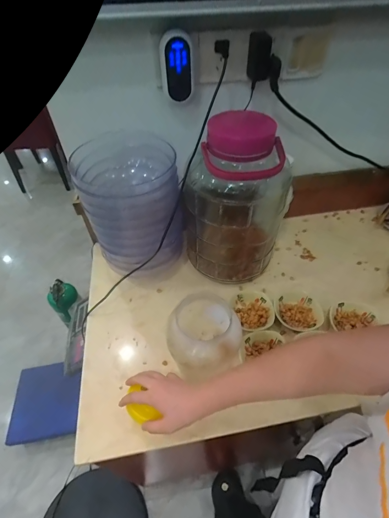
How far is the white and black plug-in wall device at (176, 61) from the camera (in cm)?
51.6
